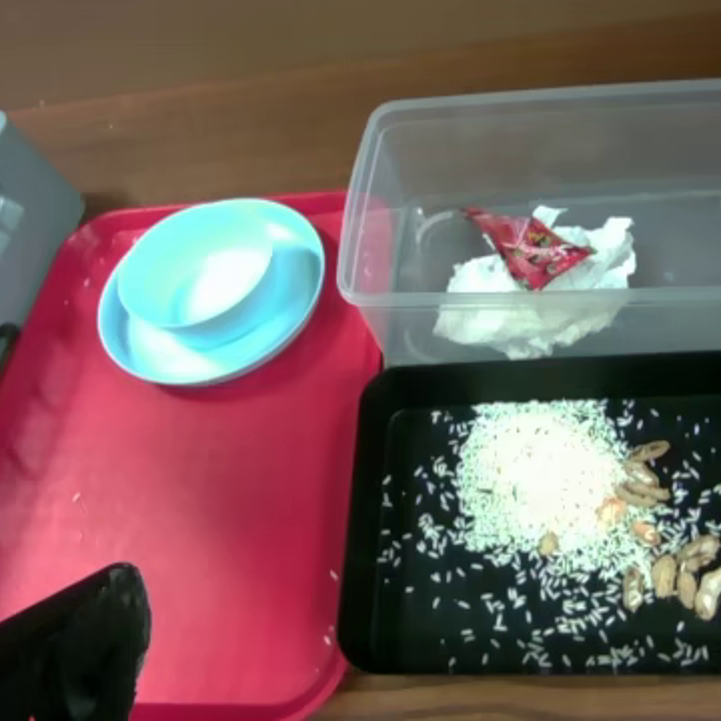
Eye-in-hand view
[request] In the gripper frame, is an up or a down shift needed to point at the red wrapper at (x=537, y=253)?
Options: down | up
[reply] down
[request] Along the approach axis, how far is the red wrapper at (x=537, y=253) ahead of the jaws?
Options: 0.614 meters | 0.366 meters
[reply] 0.366 meters
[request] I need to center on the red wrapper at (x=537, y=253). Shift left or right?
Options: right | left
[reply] right
